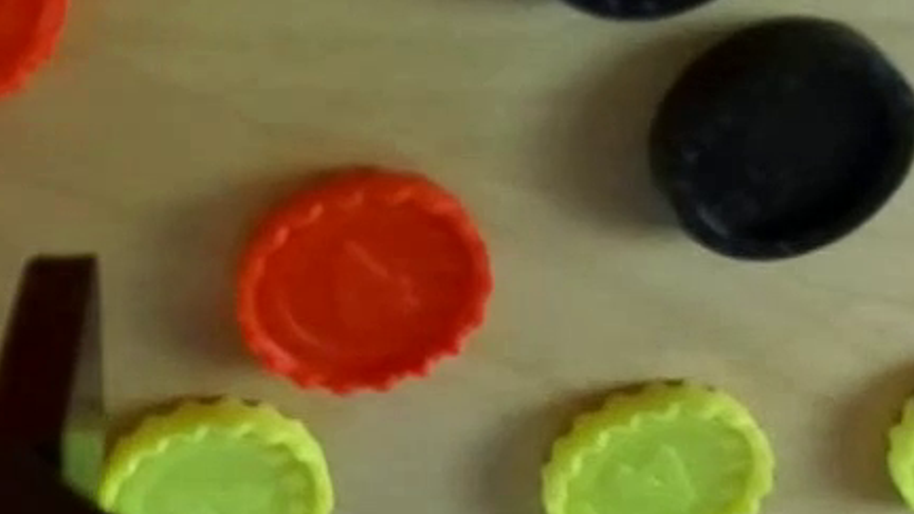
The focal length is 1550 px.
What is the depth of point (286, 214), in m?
0.185
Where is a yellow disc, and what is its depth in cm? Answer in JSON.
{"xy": [659, 474], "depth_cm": 21.8}
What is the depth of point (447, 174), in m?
0.191
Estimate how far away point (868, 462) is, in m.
0.229
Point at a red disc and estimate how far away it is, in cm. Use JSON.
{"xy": [367, 280], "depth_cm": 19.3}
